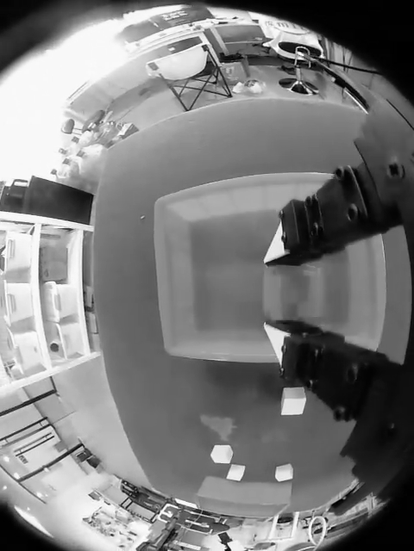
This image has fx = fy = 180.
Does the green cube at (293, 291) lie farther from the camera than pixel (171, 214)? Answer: no
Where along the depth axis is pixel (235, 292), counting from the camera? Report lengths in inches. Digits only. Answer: 8.7
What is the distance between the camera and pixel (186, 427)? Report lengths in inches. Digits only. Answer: 10.7
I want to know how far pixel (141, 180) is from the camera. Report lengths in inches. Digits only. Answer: 10.4
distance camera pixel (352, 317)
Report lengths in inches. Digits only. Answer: 6.7
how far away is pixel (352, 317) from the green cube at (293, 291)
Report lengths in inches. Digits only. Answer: 6.4
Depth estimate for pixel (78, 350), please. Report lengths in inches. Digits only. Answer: 46.3
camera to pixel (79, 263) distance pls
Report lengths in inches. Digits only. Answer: 47.4
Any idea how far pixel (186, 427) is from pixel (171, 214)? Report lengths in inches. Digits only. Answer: 14.2
